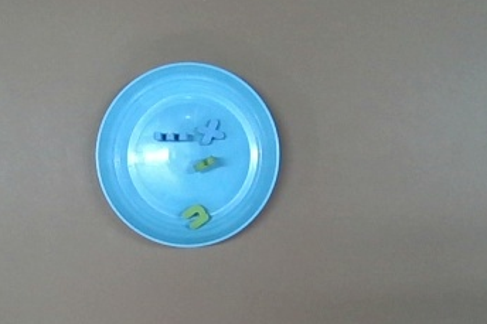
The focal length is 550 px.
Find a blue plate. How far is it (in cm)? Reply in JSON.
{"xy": [187, 153], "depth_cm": 61.3}
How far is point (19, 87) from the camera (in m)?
0.629
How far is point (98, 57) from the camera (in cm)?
62.0
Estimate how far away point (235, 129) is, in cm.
60.7
